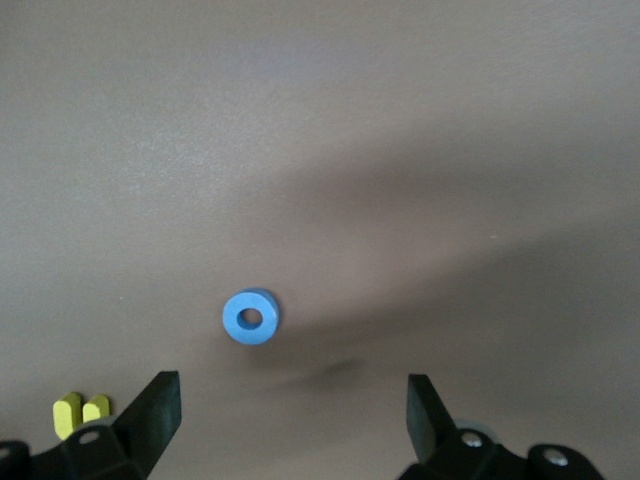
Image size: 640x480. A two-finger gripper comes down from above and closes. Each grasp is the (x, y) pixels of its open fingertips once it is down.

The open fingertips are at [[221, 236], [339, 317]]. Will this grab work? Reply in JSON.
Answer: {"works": false, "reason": "misses"}

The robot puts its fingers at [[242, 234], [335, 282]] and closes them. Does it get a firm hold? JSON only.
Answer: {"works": false, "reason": "misses"}

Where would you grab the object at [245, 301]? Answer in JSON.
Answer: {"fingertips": [[208, 288], [298, 336]]}

